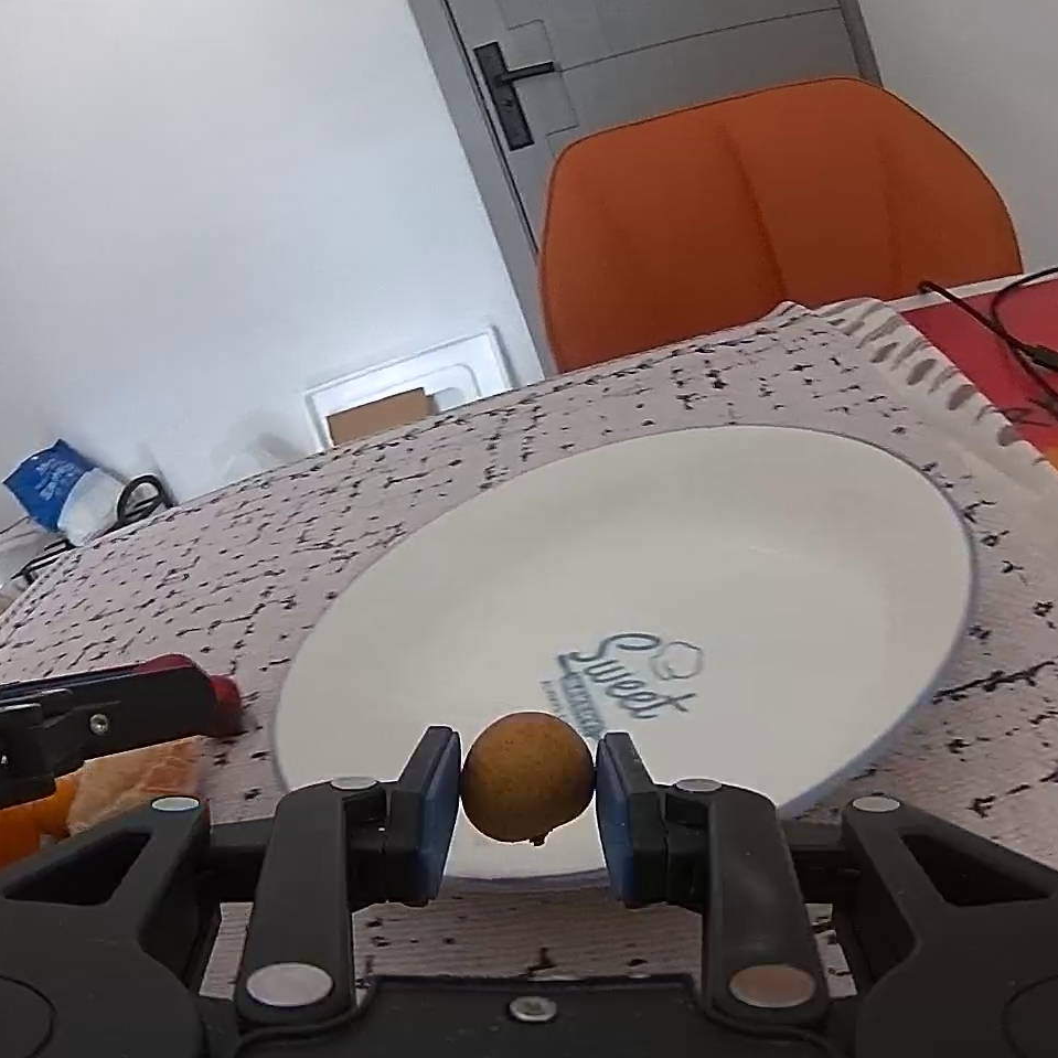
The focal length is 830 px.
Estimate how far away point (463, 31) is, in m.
1.428
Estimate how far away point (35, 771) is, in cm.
13.6
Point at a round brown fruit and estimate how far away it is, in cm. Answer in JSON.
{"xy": [526, 776], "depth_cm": 12.0}
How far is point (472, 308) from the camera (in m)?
1.722
